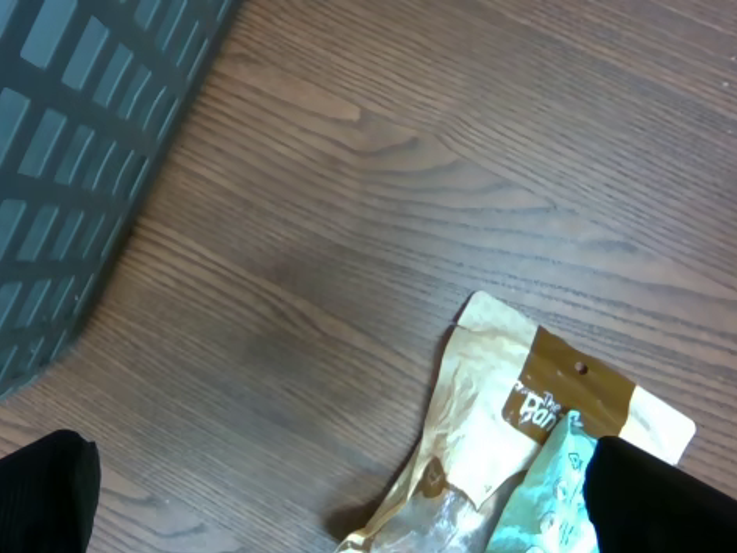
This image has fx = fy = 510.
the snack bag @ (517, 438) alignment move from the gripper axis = right 4.0 inches, then down 5.1 inches
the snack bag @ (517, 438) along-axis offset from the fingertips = 5.7 inches
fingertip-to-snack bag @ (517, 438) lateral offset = right 4.0 inches
